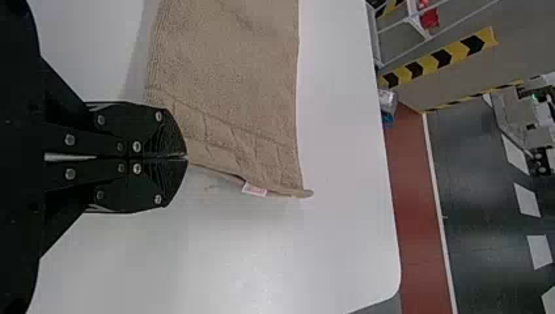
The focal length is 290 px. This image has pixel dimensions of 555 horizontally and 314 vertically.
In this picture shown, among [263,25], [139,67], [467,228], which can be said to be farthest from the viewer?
[467,228]

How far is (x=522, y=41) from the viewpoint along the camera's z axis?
1.76 meters

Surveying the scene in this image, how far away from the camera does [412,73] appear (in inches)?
83.85

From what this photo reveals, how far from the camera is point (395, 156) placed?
2305mm

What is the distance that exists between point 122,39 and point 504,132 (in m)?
7.03

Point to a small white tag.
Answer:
[254, 190]

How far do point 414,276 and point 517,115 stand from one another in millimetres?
5070

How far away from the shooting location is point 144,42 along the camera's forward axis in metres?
0.24

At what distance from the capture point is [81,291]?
0.582 feet

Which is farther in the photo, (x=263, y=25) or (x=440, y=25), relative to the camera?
(x=440, y=25)

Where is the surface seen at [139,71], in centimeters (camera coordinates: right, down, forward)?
(-11.7, -7.0, 23.2)

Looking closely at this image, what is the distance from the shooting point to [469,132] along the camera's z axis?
154.51 inches

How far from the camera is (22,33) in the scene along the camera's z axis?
99mm

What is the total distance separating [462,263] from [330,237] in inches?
120.96

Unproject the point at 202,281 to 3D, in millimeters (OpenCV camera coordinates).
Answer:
(-64, 102, 229)

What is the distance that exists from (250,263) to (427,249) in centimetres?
250.5

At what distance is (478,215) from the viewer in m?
3.39

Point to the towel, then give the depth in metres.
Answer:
(228, 79), 0.280 metres

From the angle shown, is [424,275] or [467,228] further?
[467,228]
